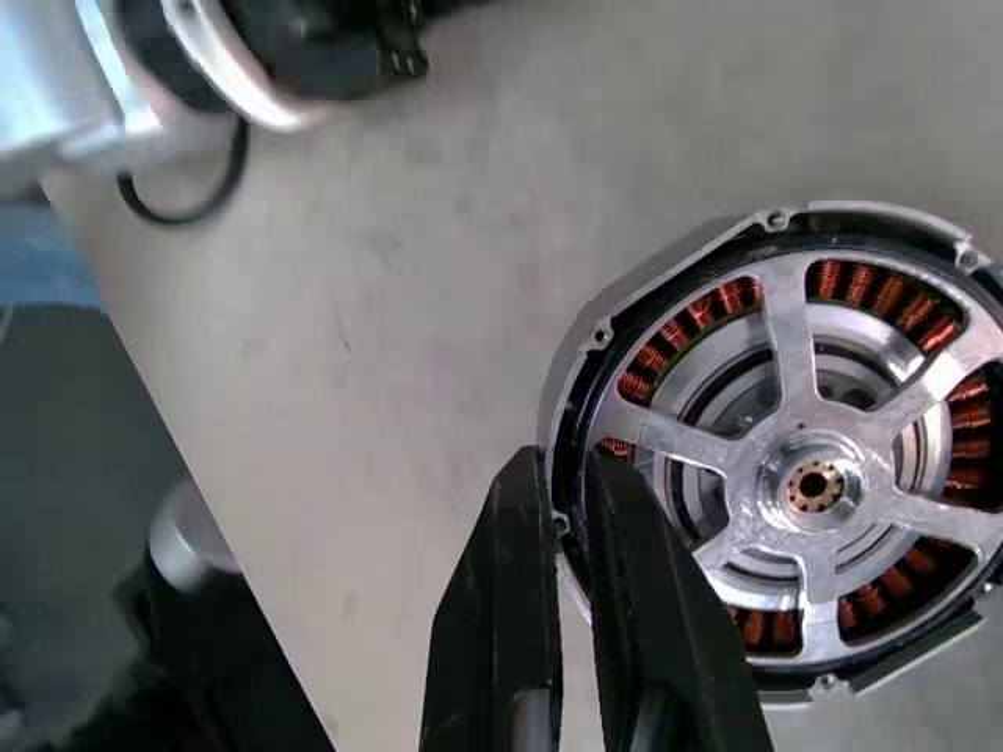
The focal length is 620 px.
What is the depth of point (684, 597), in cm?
6.8
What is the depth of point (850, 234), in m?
0.10
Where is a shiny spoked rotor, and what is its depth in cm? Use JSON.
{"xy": [800, 387], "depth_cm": 9.3}
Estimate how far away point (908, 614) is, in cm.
9.9
